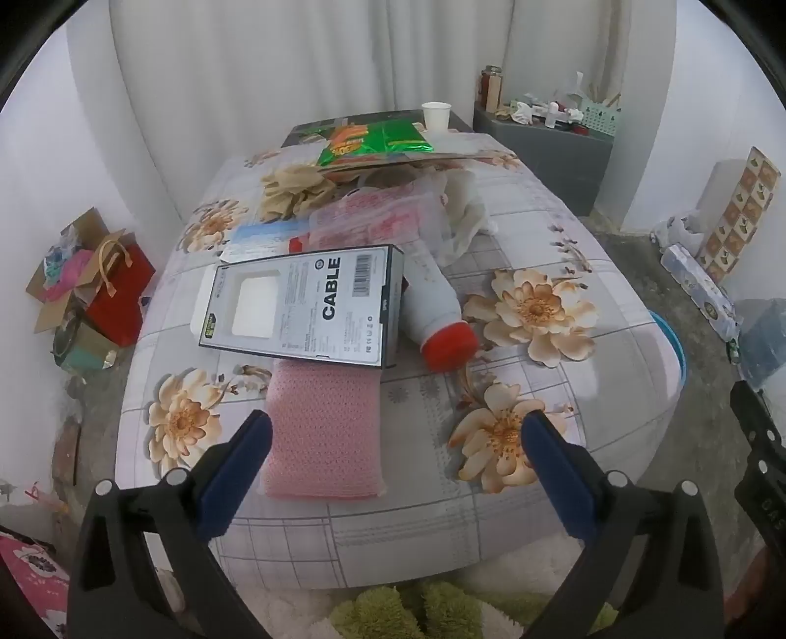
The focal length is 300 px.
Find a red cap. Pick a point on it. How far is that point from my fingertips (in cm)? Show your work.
Where the fingertips would meet: pixel (392, 408), depth: about 13.1 cm
Red cap: pixel (451, 347), depth: about 20.1 cm
Ahead = object depth - fingertip depth = 20.1 - 13.1 = 7.0 cm
Right of the fingertips: about 4.0 cm
Down from the fingertips: about -2.3 cm
Straight-line distance = sqrt(ahead^2 + right^2 + down^2) = sqrt(7.0^2 + 4.0^2 + (-2.3)^2) = 8.4 cm
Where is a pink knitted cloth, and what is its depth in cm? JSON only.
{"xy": [323, 409], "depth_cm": 19.2}
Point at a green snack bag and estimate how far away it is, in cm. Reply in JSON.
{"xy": [394, 136], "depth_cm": 36.3}
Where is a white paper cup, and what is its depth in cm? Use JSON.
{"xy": [435, 111], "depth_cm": 58.6}
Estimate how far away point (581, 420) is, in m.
0.196
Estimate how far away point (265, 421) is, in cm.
9.7
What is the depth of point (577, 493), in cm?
6.0
